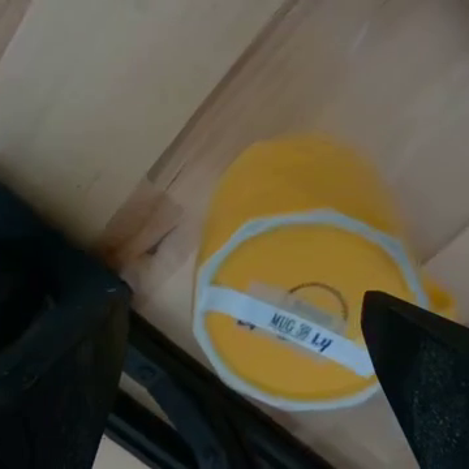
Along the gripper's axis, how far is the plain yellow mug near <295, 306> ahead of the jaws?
2.0 cm
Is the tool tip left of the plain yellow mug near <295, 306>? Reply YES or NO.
YES
